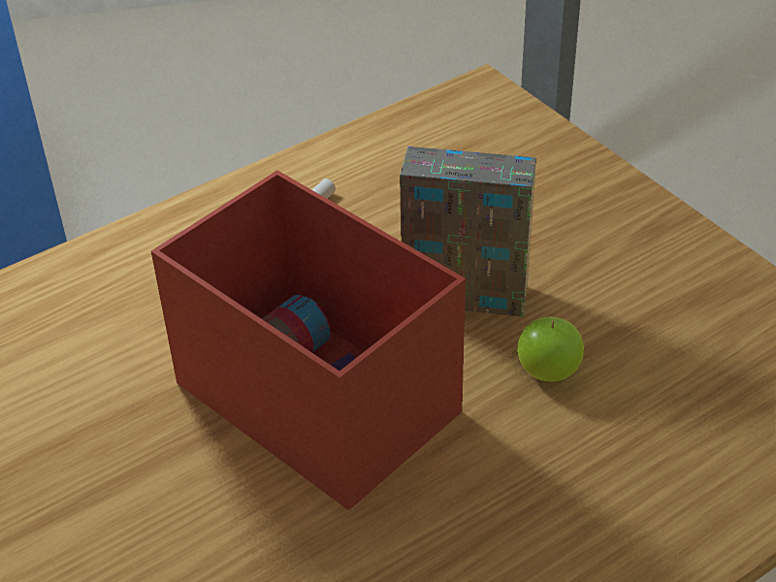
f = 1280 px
far object point x=684, y=195 vs the box at pixel x=472, y=220 - Point x=684, y=195
far object point x=385, y=74 vs point x=338, y=309 - Point x=385, y=74
far object point x=242, y=280 vs point x=127, y=8 - Point x=127, y=8
far object point x=5, y=113 vs point x=286, y=318 - Point x=5, y=113
distance point x=5, y=113 to the box at pixel x=472, y=220 - 121 cm
3D distance between point x=338, y=309 and point x=242, y=280 - 13 cm
